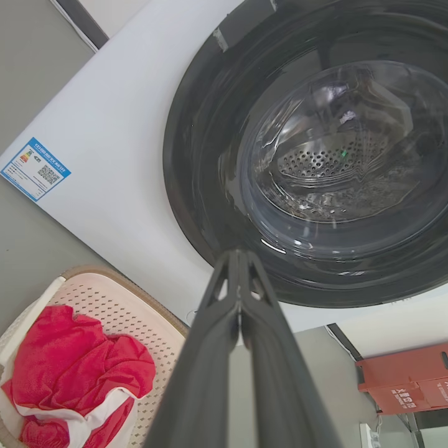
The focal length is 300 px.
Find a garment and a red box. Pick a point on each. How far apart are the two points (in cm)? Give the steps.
Garment: at (84, 371), depth ~ 43.7 cm
Red box: at (416, 378), depth ~ 138.0 cm
Offset across the image ~ 116.5 cm
Depth offset = 138.0 - 43.7 = 94.3 cm
Total distance = sqrt(offset across the image**2 + depth offset**2) = sqrt(116.5**2 + 94.3**2) = 149.9 cm
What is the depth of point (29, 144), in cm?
45.3
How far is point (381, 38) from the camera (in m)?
0.306
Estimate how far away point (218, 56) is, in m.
0.327
